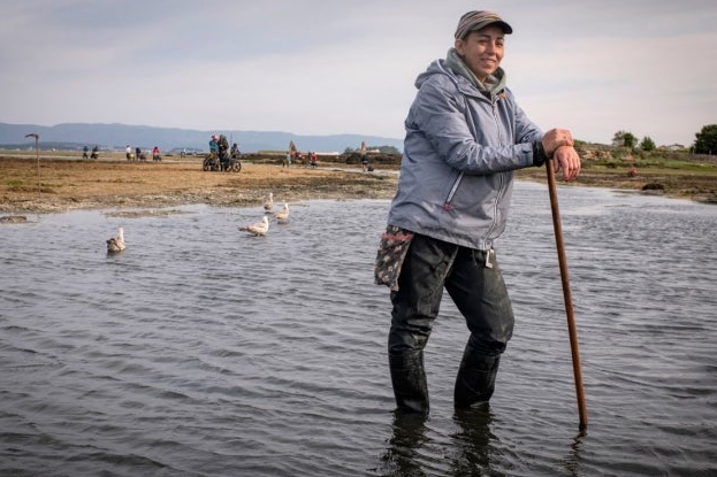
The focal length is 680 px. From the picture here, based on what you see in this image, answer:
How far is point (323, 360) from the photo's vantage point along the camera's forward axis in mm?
6222

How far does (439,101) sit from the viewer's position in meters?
4.43

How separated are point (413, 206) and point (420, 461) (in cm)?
162

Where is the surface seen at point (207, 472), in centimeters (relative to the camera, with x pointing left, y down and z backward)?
(87, 135, -387)

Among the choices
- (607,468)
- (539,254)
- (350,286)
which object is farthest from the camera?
(539,254)

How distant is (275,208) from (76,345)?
16.5 m

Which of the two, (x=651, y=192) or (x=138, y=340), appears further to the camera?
(x=651, y=192)

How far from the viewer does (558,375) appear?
5.89 m

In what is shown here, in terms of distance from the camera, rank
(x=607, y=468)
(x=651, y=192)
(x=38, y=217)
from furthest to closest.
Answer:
(x=651, y=192) → (x=38, y=217) → (x=607, y=468)

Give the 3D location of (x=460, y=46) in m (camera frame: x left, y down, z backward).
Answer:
(-0.68, -1.28, -4.57)

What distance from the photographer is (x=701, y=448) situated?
4.34m

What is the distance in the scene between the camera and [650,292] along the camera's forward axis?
9.74 m

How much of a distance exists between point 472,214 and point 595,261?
924 cm

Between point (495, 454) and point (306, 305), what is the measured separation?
4.63 meters

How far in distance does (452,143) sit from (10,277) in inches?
310

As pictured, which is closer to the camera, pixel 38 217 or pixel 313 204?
pixel 38 217

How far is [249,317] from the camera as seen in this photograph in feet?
25.7

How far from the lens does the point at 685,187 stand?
126ft

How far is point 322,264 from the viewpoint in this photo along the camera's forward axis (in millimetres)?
12022

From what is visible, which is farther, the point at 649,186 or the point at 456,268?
the point at 649,186

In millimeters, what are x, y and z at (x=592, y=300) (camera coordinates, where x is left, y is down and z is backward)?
(-3157, 841, -9188)

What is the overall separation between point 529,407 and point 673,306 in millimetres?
4619

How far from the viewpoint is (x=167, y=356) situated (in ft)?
20.2
